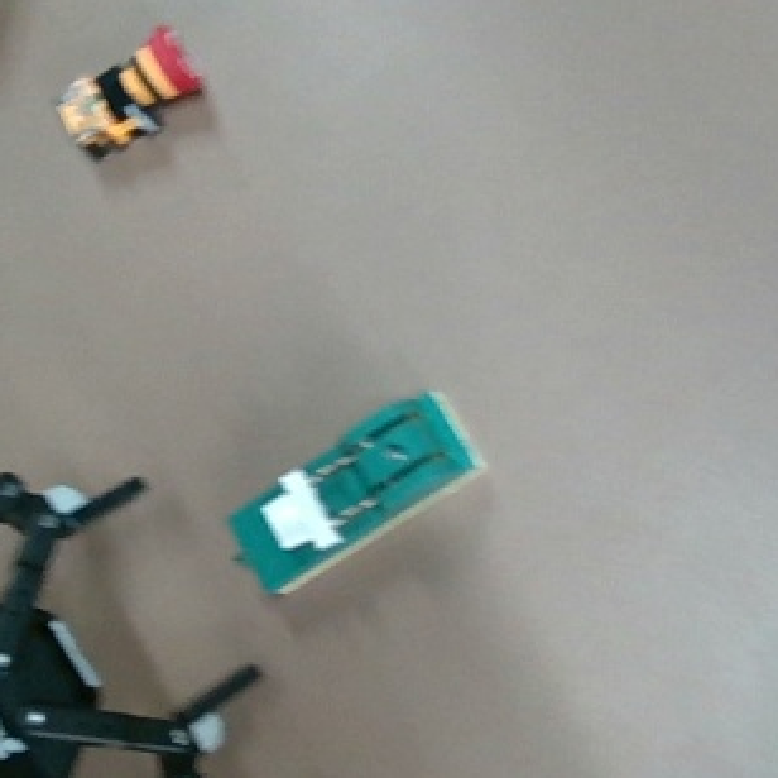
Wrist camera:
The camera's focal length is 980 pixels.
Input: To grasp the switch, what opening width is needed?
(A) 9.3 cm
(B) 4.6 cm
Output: B
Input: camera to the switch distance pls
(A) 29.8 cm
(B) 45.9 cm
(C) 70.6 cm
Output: B
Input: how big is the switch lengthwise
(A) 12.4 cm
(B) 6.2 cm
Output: A
